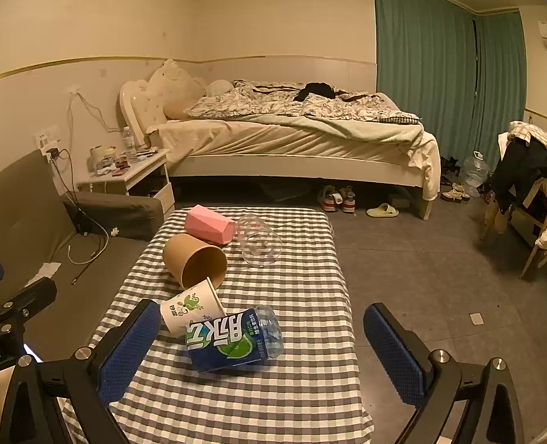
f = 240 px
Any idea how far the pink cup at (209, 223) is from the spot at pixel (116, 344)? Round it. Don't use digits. forty-two centimetres
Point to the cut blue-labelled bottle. (234, 340)
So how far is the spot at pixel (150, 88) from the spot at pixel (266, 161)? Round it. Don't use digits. one hundred eight centimetres
